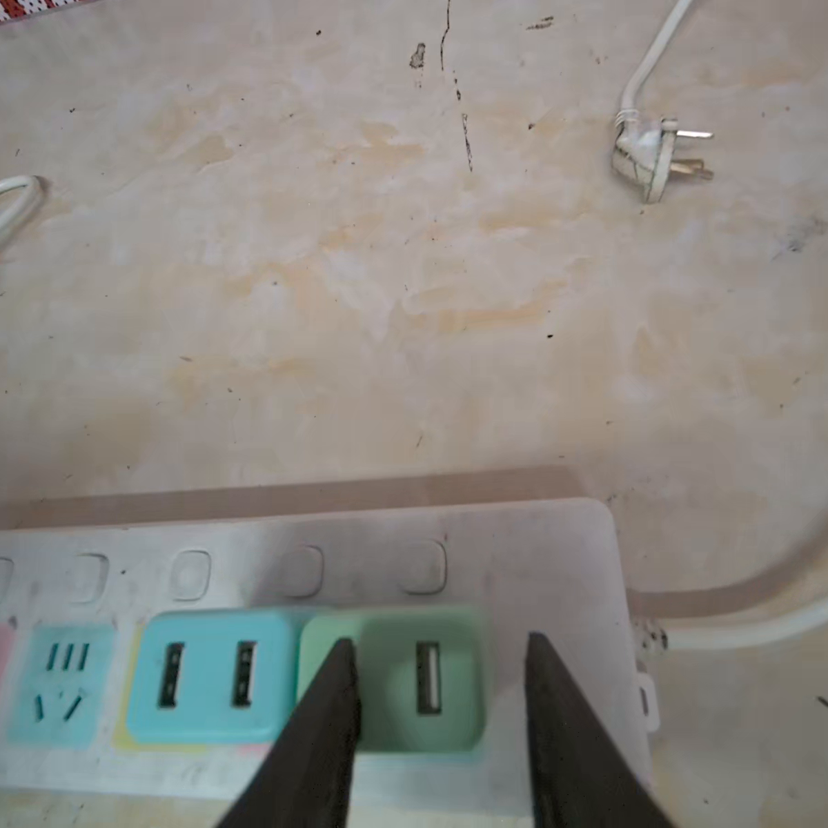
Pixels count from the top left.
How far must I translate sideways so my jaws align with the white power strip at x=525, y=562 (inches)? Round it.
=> right 1 inch
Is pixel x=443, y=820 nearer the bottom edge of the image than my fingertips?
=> yes
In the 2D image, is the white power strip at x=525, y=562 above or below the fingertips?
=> above
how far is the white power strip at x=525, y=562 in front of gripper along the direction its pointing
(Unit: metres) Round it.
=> 0.05 metres
